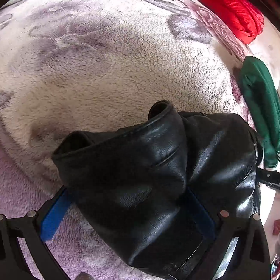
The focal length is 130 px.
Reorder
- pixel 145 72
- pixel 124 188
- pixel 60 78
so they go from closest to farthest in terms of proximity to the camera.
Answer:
pixel 124 188
pixel 60 78
pixel 145 72

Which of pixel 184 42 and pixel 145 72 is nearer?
pixel 145 72

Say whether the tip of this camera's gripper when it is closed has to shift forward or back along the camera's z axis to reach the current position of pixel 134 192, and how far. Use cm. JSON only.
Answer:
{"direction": "back", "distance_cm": 4.3}

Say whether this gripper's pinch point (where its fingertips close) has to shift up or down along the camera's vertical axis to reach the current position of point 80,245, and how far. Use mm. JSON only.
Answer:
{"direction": "down", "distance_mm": 64}

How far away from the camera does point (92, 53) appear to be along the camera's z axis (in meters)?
0.120

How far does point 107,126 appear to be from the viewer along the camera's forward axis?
0.114 meters

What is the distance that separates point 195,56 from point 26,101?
0.243 meters

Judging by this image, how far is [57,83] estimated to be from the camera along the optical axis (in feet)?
0.341

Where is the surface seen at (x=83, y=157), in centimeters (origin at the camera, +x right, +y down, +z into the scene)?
(-3.5, 1.1, 7.5)

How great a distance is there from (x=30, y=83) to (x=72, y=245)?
0.570ft

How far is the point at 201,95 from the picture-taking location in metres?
0.158

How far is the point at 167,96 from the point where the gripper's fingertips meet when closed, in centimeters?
9.9

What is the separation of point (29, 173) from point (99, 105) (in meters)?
0.092

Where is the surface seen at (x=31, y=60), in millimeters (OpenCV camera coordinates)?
(-125, -99, 95)

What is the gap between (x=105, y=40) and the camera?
0.127 metres

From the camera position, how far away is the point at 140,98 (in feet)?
0.421

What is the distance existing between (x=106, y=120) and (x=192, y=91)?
0.377 ft

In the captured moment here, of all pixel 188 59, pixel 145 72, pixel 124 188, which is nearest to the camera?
pixel 124 188

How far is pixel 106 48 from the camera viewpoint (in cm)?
12.6

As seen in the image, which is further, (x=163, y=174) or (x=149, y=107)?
(x=149, y=107)

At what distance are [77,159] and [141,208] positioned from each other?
56mm

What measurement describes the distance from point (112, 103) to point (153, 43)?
0.384ft

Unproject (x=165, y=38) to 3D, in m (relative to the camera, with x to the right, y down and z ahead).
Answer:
(0.044, -0.159, 0.159)

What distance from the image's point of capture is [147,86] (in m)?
0.133

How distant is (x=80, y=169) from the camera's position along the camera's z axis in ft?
0.254

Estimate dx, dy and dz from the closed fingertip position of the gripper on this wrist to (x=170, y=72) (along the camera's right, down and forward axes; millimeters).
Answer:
(51, -124, 19)

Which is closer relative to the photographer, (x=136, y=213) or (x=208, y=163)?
(x=136, y=213)
